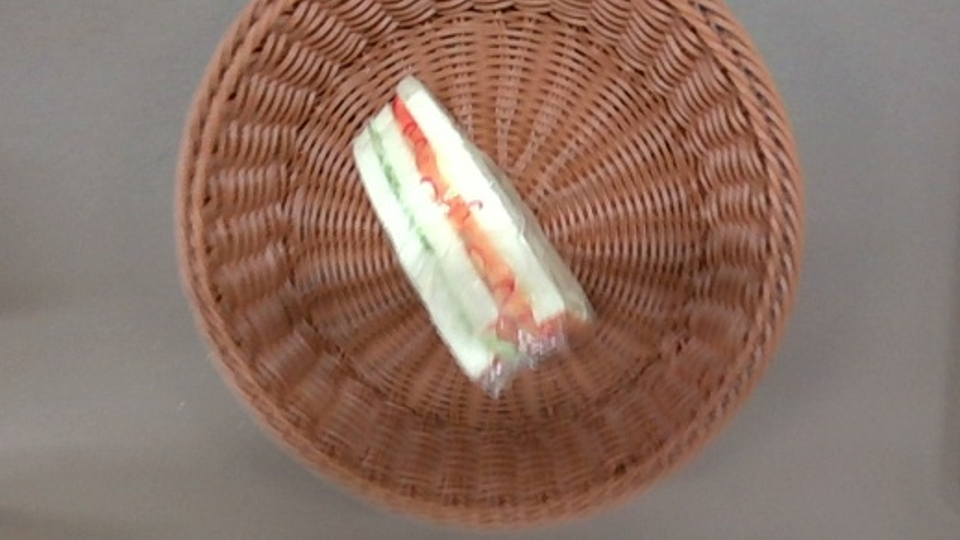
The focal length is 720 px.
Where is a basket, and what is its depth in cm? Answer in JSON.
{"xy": [583, 58], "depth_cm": 34.7}
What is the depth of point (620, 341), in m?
0.39
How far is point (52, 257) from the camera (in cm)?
39.0
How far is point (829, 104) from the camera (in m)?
0.37
